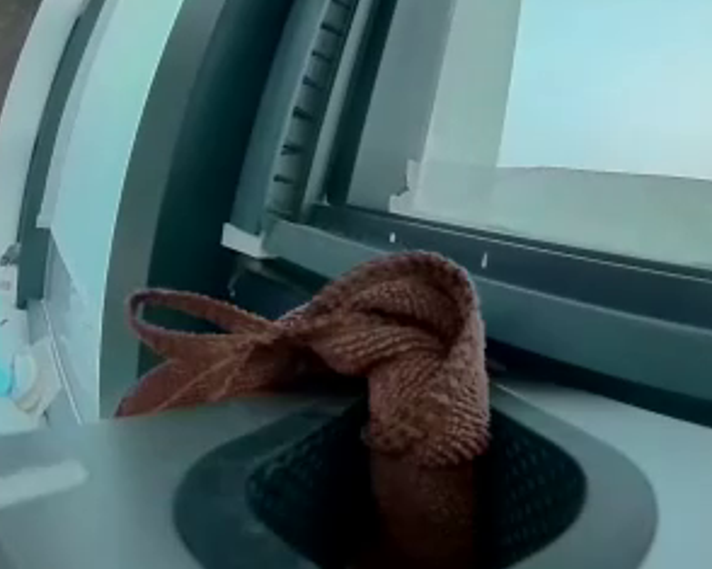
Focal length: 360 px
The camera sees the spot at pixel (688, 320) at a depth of 72 millimeters.
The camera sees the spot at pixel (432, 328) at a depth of 80 millimeters.
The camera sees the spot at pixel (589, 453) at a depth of 58 millimeters.
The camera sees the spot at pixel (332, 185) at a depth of 168 millimeters.
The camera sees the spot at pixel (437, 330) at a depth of 80 millimeters.
